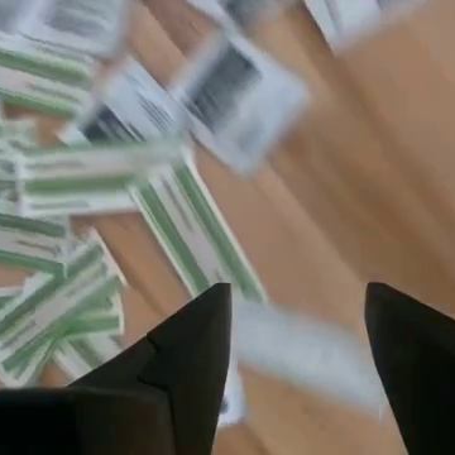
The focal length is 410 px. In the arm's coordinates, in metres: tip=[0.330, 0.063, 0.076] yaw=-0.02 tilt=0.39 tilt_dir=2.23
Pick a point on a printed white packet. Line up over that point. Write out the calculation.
Printed white packet: at (239, 95)
Where the gripper would land: (333, 258)
Offset right in the image ≈ -0.044 m
Offset up in the image ≈ 0.076 m
Image right, in the arm's axes = (cos(yaw), sin(yaw)) = (cos(-0.02), sin(-0.02)) = (1.000, -0.020)
Image up, in the arm's axes = (-sin(yaw), cos(yaw)) = (0.020, 1.000)
Move = offset right × image right + offset up × image up = -0.044 × (1.000, -0.020) + 0.076 × (0.020, 1.000) = (-0.042, 0.077) m
Target = tip + move = (0.330, 0.063) + (-0.042, 0.077) = (0.288, 0.140) m
Length of the move = √((-0.042)² + 0.077²) = 0.088 m
Lined up before the move (within 0.02 m)? 0.088 ≥ 0.02, so no
